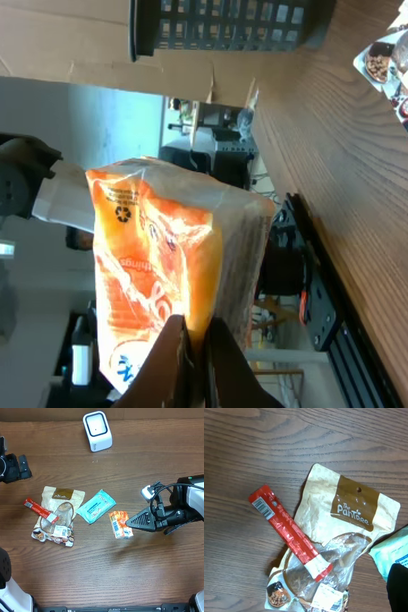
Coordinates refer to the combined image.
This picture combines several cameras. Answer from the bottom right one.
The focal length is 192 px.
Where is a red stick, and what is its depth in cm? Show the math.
Position in the image: (285, 533)
Endpoints: (256, 490), (326, 576)
Size in pixels = √((326 - 256)² + (576 - 490)²) = 111 px
Actual size ≈ 15.7 cm
Distance from the camera = focal length · actual size / size in pixels = 192 · 15.7 / 111 = 27.2 cm
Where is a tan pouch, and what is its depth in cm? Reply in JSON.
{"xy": [352, 509], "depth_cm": 26.5}
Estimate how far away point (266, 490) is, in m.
0.26
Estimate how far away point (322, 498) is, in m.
0.26
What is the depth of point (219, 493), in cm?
26.1
